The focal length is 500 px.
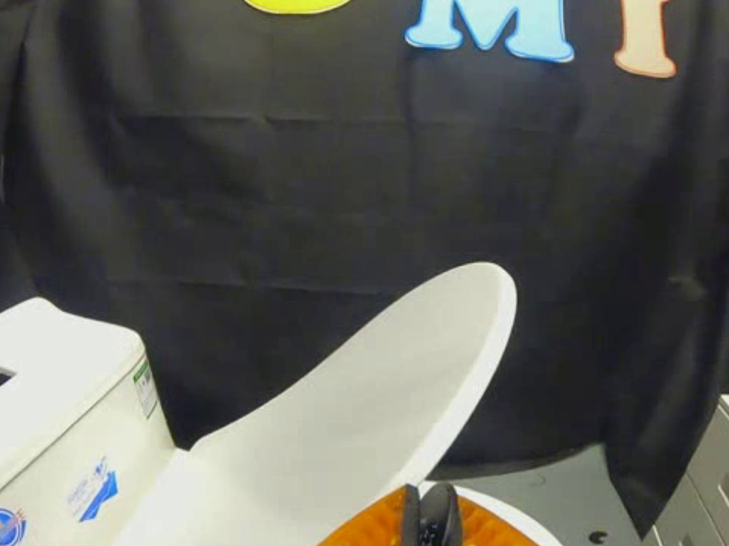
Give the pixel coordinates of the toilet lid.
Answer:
(318, 446)

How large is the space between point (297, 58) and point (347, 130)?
20.9cm

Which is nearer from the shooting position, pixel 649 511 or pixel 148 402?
pixel 148 402

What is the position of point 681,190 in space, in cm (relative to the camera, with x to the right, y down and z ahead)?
(73.3, -23.0, 98.7)

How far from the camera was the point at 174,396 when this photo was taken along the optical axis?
1098 millimetres

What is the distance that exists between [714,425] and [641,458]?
0.825 metres

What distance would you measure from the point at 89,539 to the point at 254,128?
87.1 cm

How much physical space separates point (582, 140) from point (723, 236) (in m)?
0.425

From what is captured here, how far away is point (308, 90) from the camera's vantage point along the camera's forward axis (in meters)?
0.948

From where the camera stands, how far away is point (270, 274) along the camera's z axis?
3.376 ft

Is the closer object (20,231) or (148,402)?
(148,402)

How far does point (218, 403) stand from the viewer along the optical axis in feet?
3.619

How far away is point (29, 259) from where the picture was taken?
981mm

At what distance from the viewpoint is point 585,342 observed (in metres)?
1.087

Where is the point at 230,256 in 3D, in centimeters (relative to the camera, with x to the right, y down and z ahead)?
(-28.3, -4.1, 102.3)

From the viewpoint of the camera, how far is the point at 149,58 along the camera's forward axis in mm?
918

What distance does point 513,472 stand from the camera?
3.496 ft

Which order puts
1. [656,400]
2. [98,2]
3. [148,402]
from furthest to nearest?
[656,400]
[98,2]
[148,402]
